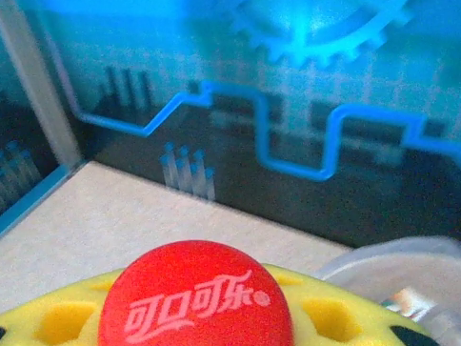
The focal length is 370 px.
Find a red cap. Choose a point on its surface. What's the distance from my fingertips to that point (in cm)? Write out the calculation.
Where the fingertips would meet: pixel (195, 284), depth ≈ 9.3 cm
Red cap: pixel (193, 304), depth ≈ 6.2 cm
Forward = object depth - fingertip depth = 6.2 - 9.3 = -3.1 cm
Right of the fingertips ≈ -0.1 cm
Down from the fingertips ≈ -0.8 cm
Total distance = √(forward² + right² + down²) = √((-3.1)² + (-0.1)² + (-0.8)²) = 3.2 cm
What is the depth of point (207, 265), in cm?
7.0
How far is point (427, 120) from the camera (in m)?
0.478
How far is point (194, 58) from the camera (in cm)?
61.9
